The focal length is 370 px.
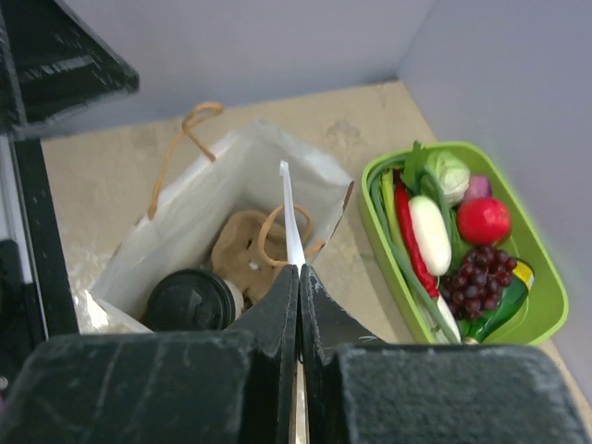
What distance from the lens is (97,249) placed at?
1.721ft

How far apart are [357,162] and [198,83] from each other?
0.318 metres

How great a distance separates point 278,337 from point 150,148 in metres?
0.603

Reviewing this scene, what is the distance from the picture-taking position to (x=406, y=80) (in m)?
0.790

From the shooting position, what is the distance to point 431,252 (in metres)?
0.560

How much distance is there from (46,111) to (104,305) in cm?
15.6

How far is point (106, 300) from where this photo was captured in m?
0.292

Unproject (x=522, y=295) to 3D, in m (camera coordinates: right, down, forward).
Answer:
(0.353, 0.109, 0.581)

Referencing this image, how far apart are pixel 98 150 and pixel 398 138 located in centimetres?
54.6

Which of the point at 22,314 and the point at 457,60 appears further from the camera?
the point at 457,60

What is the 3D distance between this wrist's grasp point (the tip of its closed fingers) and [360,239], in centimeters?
48.8

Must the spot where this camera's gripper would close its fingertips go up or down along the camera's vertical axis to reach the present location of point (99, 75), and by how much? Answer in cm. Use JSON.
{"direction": "up", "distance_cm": 10.1}

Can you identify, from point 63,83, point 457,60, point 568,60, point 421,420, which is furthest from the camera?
point 457,60

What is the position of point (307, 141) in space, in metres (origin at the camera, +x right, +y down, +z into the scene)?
(0.008, -0.162, 0.680)

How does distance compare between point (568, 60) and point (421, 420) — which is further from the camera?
point (568, 60)

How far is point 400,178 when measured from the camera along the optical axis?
61.1cm

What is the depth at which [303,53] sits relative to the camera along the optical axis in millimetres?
665

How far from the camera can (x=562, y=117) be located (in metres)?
0.532

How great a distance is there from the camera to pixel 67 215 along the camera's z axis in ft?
1.746

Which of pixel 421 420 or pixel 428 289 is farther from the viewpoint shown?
pixel 428 289

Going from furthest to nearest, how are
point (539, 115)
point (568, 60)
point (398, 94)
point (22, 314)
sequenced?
1. point (398, 94)
2. point (539, 115)
3. point (568, 60)
4. point (22, 314)

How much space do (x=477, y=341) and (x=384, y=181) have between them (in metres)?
0.592

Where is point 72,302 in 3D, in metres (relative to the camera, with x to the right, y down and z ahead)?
(-0.315, 0.103, 0.491)

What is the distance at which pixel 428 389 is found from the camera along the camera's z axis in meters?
0.031

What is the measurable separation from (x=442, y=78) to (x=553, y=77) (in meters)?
0.214

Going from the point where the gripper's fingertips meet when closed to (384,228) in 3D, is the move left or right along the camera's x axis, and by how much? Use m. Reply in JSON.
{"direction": "right", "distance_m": 0.130}

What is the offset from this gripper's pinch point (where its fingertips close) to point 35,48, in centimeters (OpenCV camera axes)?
(-12.3, -10.1, 1.8)
